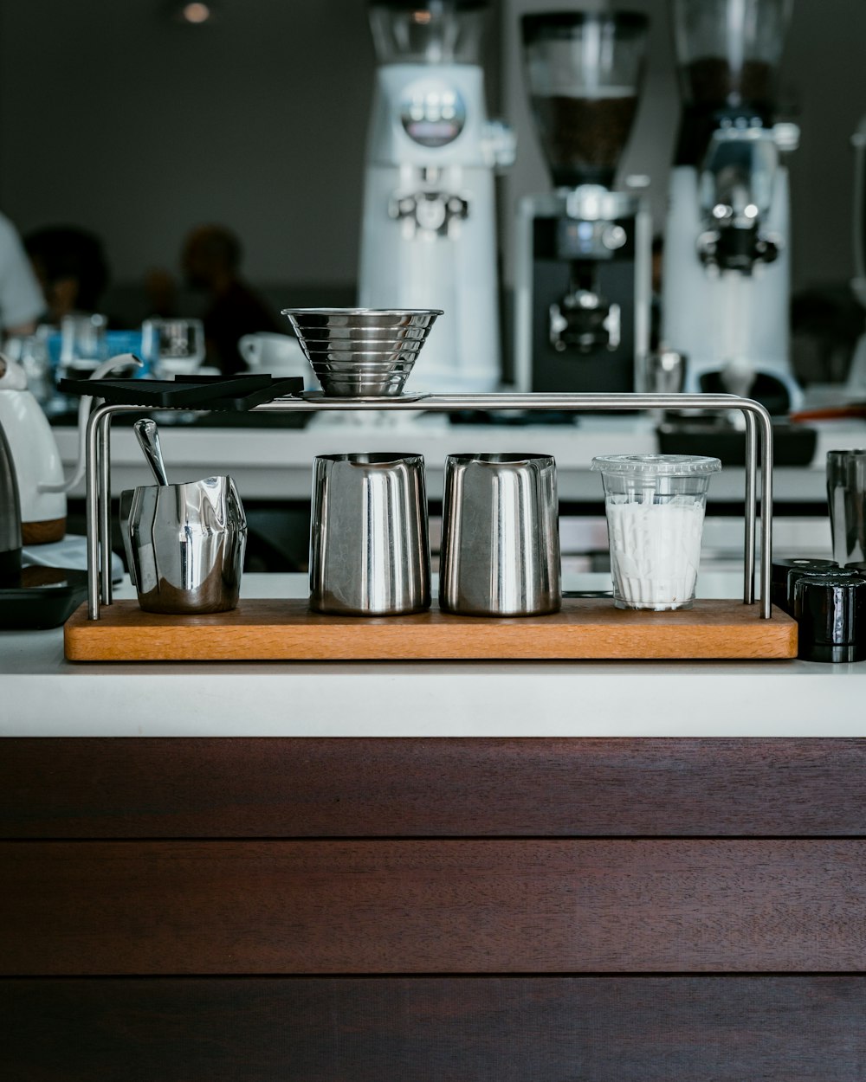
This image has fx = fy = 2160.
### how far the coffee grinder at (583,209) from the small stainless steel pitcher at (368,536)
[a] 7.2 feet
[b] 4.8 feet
b

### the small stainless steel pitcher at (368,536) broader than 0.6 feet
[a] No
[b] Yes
a

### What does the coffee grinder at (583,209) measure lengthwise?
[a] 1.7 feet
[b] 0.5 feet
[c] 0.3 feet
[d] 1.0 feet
a

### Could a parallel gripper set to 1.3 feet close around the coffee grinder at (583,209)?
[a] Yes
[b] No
a

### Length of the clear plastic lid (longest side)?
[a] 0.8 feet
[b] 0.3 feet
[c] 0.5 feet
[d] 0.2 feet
b

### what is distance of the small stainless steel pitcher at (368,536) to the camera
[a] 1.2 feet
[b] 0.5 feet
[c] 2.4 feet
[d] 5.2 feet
d

